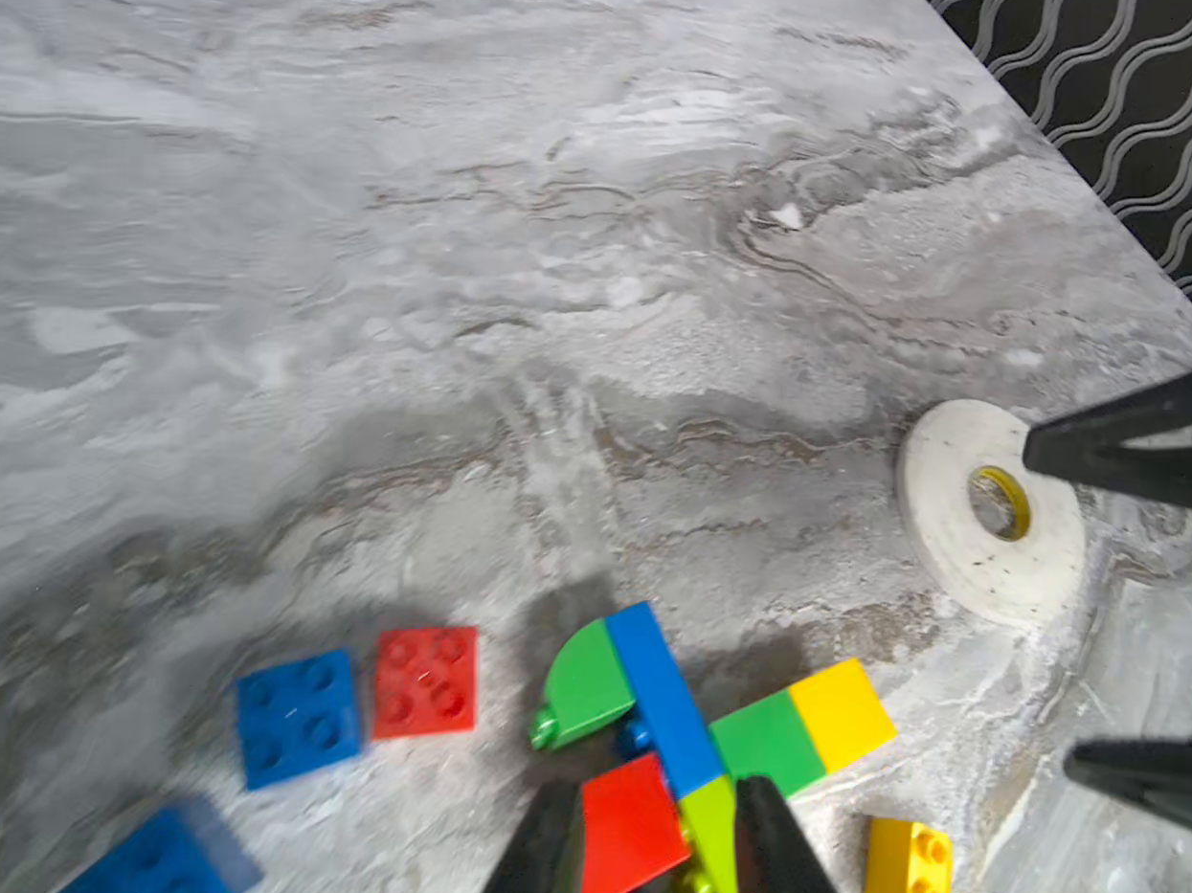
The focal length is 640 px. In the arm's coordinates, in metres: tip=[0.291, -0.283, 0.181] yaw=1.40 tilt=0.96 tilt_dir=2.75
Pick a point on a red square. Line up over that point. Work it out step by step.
Red square: pixel (427, 658)
Where the gripper would land: (529, 805)
Gap right in the picture ≈ -0.042 m
Gap up in the picture ≈ 0.042 m
Picture right, in the arm's axes = (cos(yaw), sin(yaw)) = (cos(1.40), sin(1.40)) = (0.170, 0.985)
Picture up, in the arm's axes = (-sin(yaw), cos(yaw)) = (-0.985, 0.170)
Move = gap right × picture right + gap up × picture up = -0.042 × (0.170, 0.985) + 0.042 × (-0.985, 0.170) = (-0.049, -0.034) m
Target = tip + move = (0.291, -0.283) + (-0.049, -0.034) = (0.242, -0.317) m
Length of the move = √((-0.049)² + (-0.034)²) = 0.060 m
Lined up before the move (within 0.02 m)? 0.060 ≥ 0.02, so no
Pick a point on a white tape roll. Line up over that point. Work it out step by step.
White tape roll: pixel (1015, 578)
Where the gripper would land: (529, 805)
Gap right in the picture ≈ 0.245 m
Gap up in the picture ≈ 0.099 m
Picture right, in the arm's axes = (cos(yaw), sin(yaw)) = (cos(1.40), sin(1.40)) = (0.170, 0.985)
Picture up, in the arm's axes = (-sin(yaw), cos(yaw)) = (-0.985, 0.170)
Move = gap right × picture right + gap up × picture up = 0.245 × (0.170, 0.985) + 0.099 × (-0.985, 0.170) = (-0.056, 0.258) m
Target = tip + move = (0.291, -0.283) + (-0.056, 0.258) = (0.235, -0.025) m
Length of the move = √((-0.056)² + 0.258²) = 0.264 m
Lined up before the move (within 0.02 m)? 0.264 ≥ 0.02, so no
